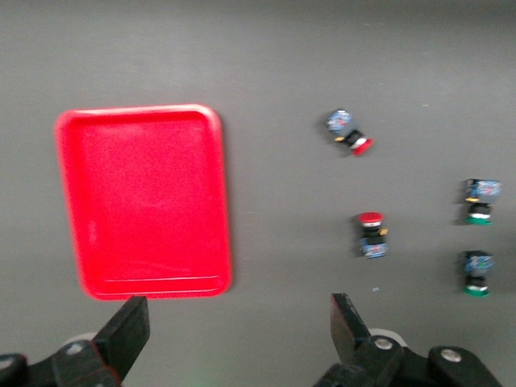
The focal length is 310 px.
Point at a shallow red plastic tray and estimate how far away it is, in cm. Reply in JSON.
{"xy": [142, 168], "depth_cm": 53.4}
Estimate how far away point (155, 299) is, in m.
0.577
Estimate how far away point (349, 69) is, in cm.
50.6
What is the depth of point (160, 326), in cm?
58.7
